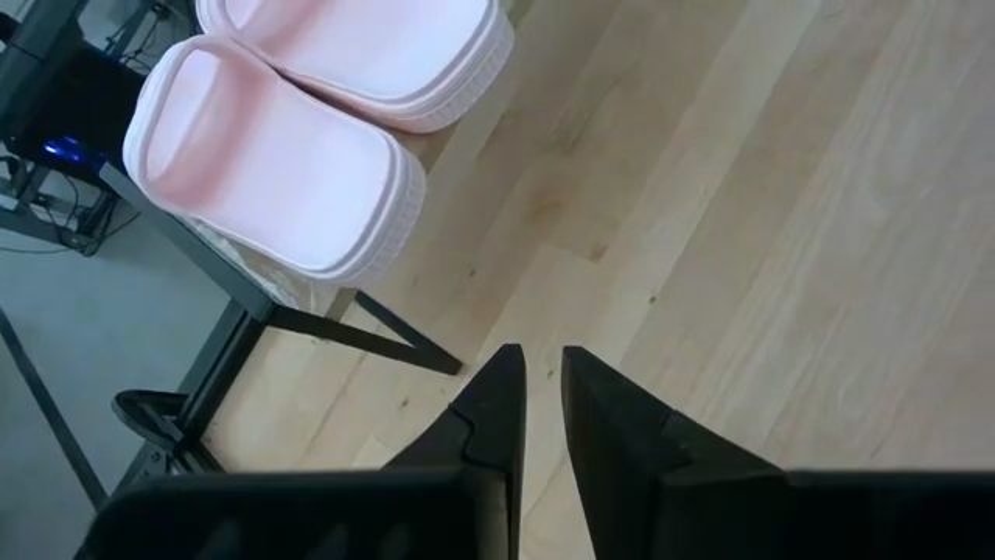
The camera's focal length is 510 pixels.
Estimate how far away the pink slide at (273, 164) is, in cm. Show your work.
Actual size: about 8.4 cm
Opposite edges: (236, 239), (307, 97)
Size in the image = sqrt((307 - 236)^2 + (239 - 97)^2) = 159 px
Depth = focal length * actual size / size in the image = 510 * 8.4 / 159 = 26.9 cm
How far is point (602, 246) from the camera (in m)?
0.36
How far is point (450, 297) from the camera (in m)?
0.40
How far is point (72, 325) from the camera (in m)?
2.16
